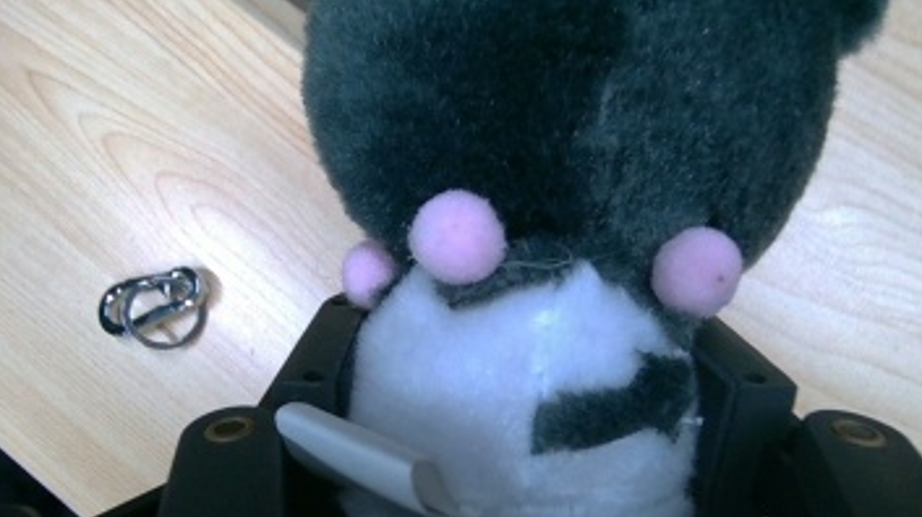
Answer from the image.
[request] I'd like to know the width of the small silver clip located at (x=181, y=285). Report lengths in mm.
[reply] I'd say 31mm.
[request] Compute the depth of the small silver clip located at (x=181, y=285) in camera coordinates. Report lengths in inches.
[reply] Looks like 9.0in.
